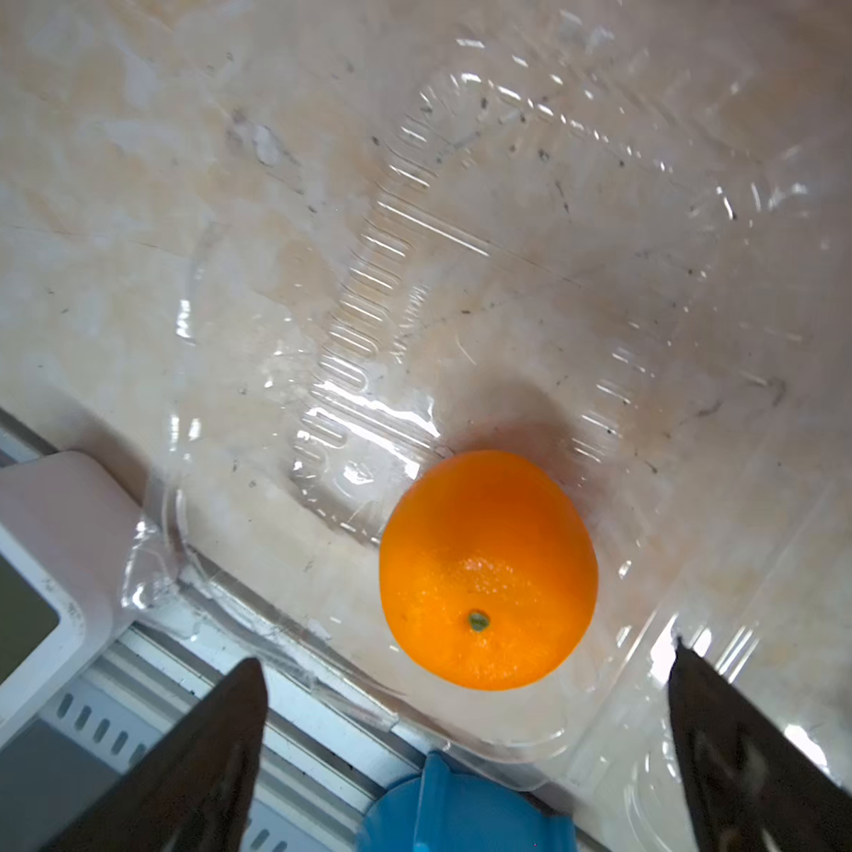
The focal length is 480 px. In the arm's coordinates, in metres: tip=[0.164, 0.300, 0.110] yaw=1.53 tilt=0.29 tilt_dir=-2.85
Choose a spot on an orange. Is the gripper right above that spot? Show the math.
Orange: pixel (488, 552)
Spot straight below the gripper: (480, 562)
Gap right in the picture: about 0.002 m
Gap up in the picture: about 0.003 m
Picture right, in the arm's axes = (cos(yaw), sin(yaw)) = (cos(1.53), sin(1.53)) = (0.041, 0.999)
Picture up, in the arm's axes = (-sin(yaw), cos(yaw)) = (-0.999, 0.041)
Move = gap right * picture right + gap up * picture up = 0.002 * (0.041, 0.999) + 0.003 * (-0.999, 0.041) = (-0.003, 0.002) m
New position = tip + move = (0.164, 0.300) + (-0.003, 0.002) = (0.161, 0.302) m
Distance to move = sqrt((-0.003)^2 + 0.002^2) = 0.004 m
Lined up (within 0.02 m)? 0.004 < 0.02, so yes
